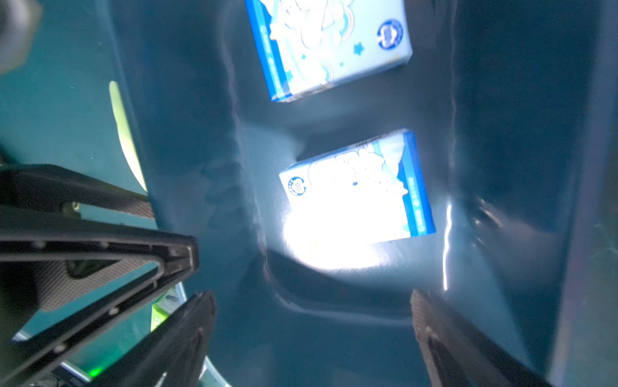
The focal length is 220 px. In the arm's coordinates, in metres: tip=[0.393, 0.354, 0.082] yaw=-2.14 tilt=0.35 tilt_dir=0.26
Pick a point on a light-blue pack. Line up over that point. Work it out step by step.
Light-blue pack: pixel (323, 42)
Going straight down, the gripper lands at: (339, 242)
Offset right in the image ≈ -0.007 m
Offset up in the image ≈ 0.112 m
Image right, in the arm's axes = (cos(yaw), sin(yaw)) = (cos(-2.14), sin(-2.14)) = (-0.539, -0.842)
Image up, in the arm's axes = (-sin(yaw), cos(yaw)) = (0.842, -0.539)
Move = offset right × image right + offset up × image up = -0.007 × (-0.539, -0.842) + 0.112 × (0.842, -0.539) = (0.098, -0.054) m
New position = tip + move = (0.393, 0.354) + (0.098, -0.054) = (0.491, 0.300) m
Length of the move = √(0.098² + (-0.054)²) = 0.112 m
Lined up to begin with (within 0.02 m)? 0.112 ≥ 0.02, so no
